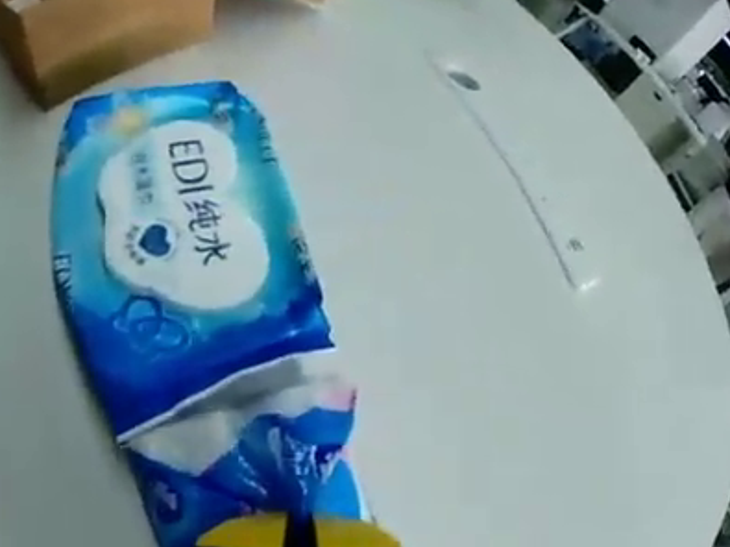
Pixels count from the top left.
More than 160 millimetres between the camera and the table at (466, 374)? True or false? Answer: true
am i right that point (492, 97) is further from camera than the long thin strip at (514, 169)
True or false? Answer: true
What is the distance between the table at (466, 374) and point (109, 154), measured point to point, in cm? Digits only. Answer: 23.1
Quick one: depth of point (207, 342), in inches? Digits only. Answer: 5.6
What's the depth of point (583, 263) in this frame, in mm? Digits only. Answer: 328
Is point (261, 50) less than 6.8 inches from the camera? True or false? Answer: false
